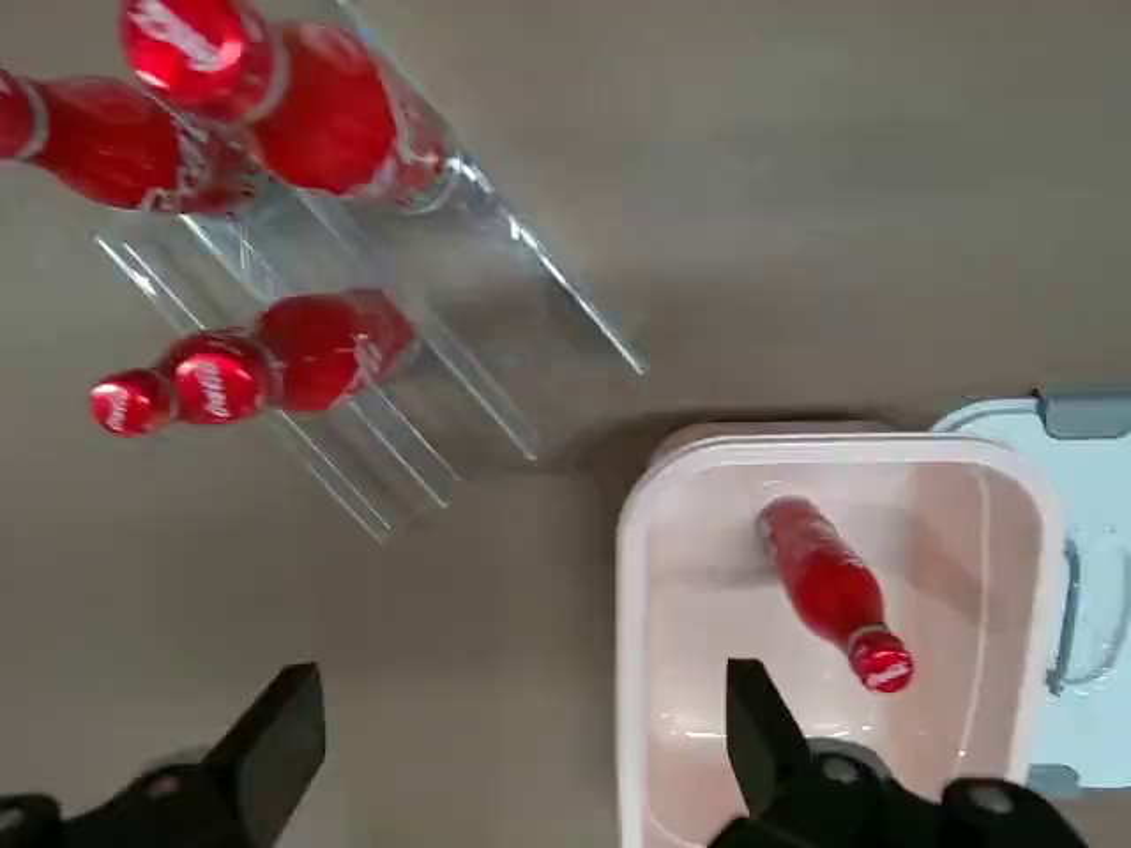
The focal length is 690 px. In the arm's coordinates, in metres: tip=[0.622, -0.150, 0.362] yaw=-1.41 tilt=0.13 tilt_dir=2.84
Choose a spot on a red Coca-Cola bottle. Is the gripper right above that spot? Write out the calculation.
Red Coca-Cola bottle: pixel (331, 119)
Spot straight below the gripper: (586, 390)
Gap right in the image ≈ -0.064 m
Gap up in the image ≈ 0.131 m
Image right, in the arm's axes = (cos(yaw), sin(yaw)) = (cos(-1.41), sin(-1.41)) = (0.160, -0.987)
Image up, in the arm's axes = (-sin(yaw), cos(yaw)) = (0.987, 0.160)
Move = gap right × image right + gap up × image up = -0.064 × (0.160, -0.987) + 0.131 × (0.987, 0.160) = (0.119, 0.084) m
New position = tip + move = (0.622, -0.150) + (0.119, 0.084) = (0.741, -0.066) m
Distance to move = √(0.119² + 0.084²) = 0.146 m
Lined up (within 0.02 m)? 0.146 ≥ 0.02, so no
